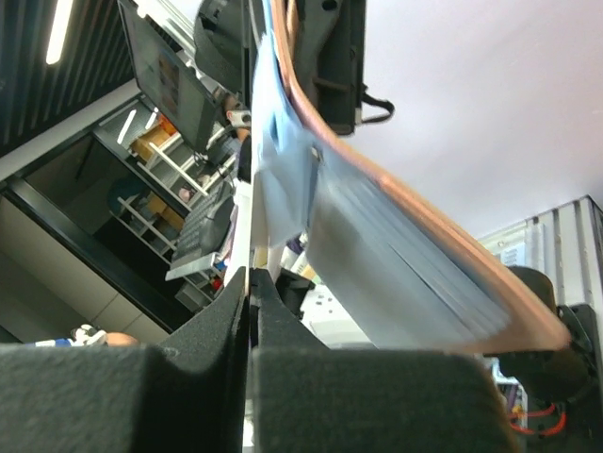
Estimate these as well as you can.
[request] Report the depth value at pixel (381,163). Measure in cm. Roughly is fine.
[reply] That's 72 centimetres.
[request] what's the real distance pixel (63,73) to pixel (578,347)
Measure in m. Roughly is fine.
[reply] That's roughly 4.11 metres.
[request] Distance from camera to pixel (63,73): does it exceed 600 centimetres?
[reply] no
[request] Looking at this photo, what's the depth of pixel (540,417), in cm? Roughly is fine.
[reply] 43 centimetres from the camera.
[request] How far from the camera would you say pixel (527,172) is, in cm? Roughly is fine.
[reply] Depth: 63 centimetres.
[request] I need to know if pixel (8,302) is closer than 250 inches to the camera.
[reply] yes
